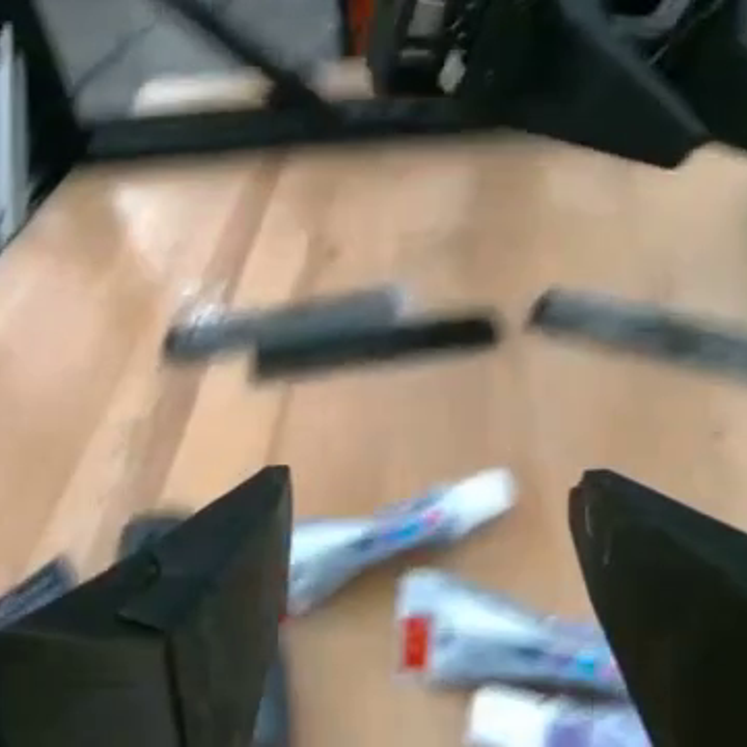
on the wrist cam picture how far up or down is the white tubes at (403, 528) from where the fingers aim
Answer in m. down by 0.073
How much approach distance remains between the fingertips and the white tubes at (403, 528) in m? 0.102
